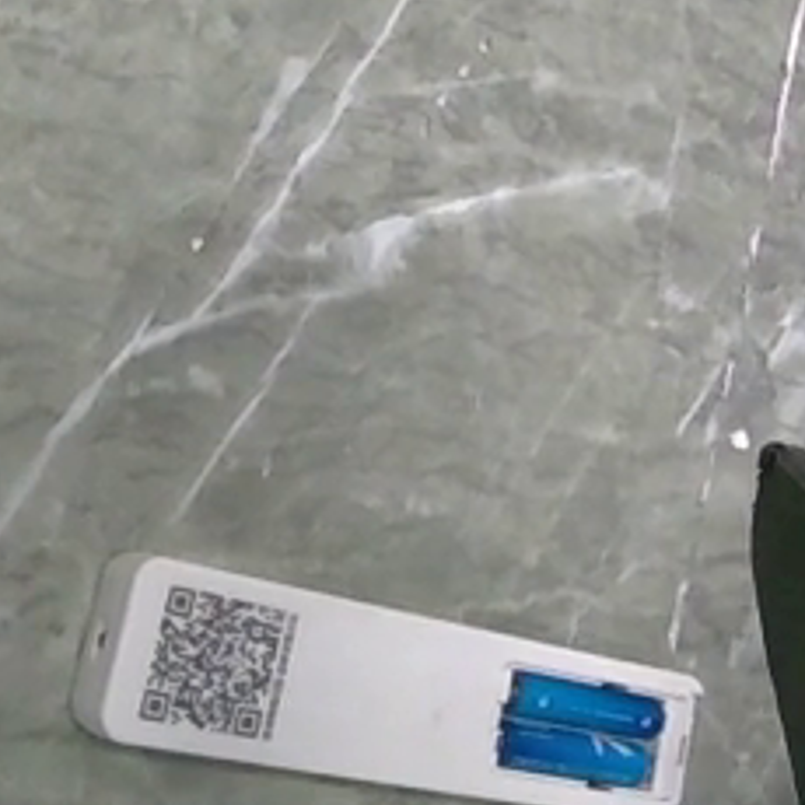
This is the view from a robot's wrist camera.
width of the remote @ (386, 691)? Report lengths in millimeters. 34 mm.
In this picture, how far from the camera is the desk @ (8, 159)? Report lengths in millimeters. 275 mm.
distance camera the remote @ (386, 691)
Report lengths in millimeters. 285 mm.
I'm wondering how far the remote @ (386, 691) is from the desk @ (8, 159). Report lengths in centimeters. 13.3 cm.
